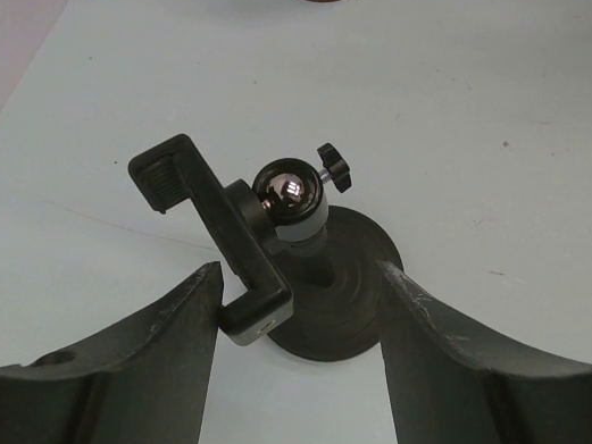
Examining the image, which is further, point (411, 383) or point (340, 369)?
point (340, 369)

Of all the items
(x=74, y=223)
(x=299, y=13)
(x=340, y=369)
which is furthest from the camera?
(x=299, y=13)

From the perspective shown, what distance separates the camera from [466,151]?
1.136ft

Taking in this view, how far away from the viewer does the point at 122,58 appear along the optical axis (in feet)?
1.389

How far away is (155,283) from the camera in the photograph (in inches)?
13.64

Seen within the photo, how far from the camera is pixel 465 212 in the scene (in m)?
0.331

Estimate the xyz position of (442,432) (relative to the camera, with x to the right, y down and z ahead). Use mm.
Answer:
(25, 36, 77)

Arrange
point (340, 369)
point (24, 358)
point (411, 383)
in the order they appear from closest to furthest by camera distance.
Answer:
point (411, 383), point (340, 369), point (24, 358)

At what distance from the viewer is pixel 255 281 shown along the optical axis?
0.466 ft

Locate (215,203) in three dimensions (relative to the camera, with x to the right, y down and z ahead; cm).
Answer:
(-2.7, -0.6, 15.2)

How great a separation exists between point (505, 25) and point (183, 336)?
400mm

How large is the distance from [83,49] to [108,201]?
0.566 ft

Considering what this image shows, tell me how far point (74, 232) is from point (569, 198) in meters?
0.391

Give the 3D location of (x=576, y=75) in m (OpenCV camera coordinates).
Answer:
(0.231, -0.121, 0.354)

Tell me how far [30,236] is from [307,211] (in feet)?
1.015

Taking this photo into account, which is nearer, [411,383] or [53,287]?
[411,383]

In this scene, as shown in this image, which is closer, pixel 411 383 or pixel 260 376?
pixel 411 383

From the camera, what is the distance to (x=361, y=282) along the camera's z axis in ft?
1.019

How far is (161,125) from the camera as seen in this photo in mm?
392

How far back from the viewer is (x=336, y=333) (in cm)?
30.3

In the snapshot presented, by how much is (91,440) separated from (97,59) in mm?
443

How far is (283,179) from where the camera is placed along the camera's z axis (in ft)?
0.546

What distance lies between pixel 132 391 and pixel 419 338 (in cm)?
5.5
